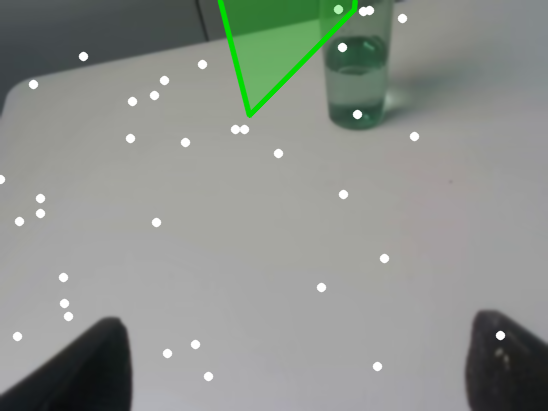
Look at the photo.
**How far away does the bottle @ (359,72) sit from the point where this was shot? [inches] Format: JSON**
{"result_in": 18.7}

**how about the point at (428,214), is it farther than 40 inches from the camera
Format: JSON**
{"result": false}

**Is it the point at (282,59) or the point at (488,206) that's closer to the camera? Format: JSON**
{"result": "point at (488,206)"}

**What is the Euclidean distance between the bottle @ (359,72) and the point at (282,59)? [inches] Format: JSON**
{"result_in": 6.5}

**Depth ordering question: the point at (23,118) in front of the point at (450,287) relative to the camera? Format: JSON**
{"result": false}

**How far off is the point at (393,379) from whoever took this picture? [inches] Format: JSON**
{"result_in": 14.0}

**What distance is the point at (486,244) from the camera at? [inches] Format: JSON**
{"result_in": 16.4}

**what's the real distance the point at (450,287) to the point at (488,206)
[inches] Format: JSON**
{"result_in": 3.5}

